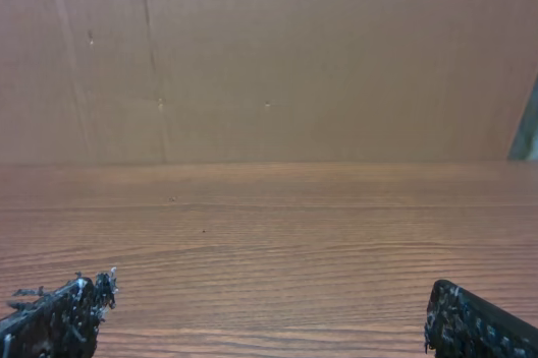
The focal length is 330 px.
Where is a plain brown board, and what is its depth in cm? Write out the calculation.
Position in the image: (329, 75)
Opposite edges: (159, 77), (535, 77)
Apparent span = 535 - 159 = 376 px
Real span ~ 66.5 cm
Depth = focal length * real span / apparent span = 330 * 66.5 / 376 = 58.4 cm
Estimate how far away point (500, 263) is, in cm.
37.9
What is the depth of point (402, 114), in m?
0.610
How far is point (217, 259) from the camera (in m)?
0.386
